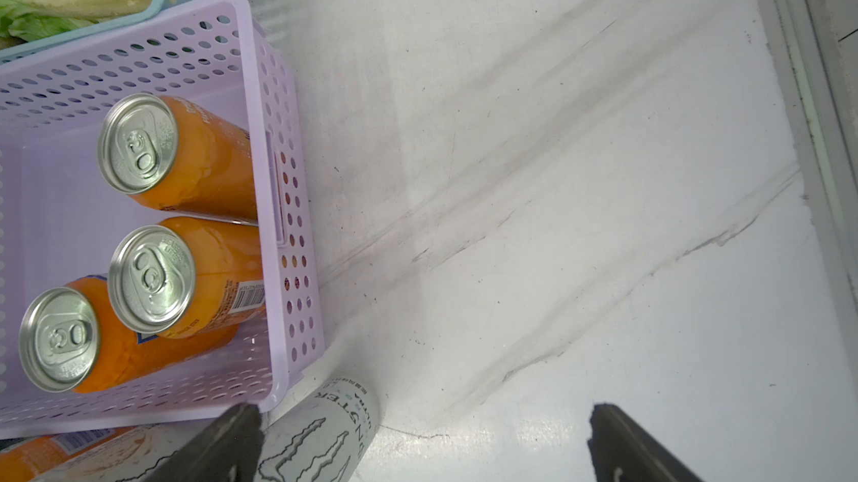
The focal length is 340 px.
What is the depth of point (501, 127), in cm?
27.1
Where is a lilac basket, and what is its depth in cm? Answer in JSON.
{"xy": [38, 220], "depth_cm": 34.4}
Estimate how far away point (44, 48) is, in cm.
25.7
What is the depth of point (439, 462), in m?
0.262
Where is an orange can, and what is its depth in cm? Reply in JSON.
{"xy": [175, 156], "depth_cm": 18.9}
